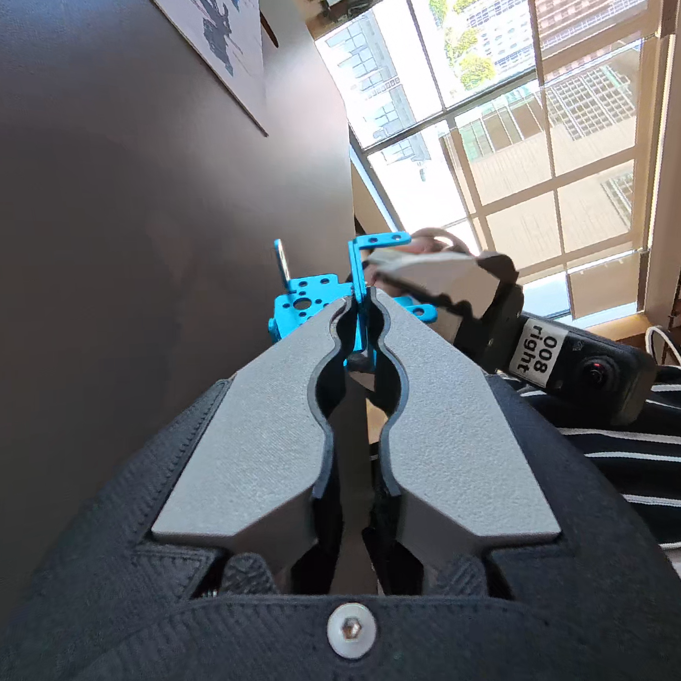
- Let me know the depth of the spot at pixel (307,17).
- The spot at pixel (307,17) sits about 3227 millimetres away.
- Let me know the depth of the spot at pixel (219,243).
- The spot at pixel (219,243) sits about 226 millimetres away.
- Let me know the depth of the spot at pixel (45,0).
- The spot at pixel (45,0) sits about 170 millimetres away.
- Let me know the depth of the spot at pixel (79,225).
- The spot at pixel (79,225) sits about 154 millimetres away.
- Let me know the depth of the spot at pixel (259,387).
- The spot at pixel (259,387) sits about 95 millimetres away.
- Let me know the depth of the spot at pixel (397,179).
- The spot at pixel (397,179) sits about 4144 millimetres away.
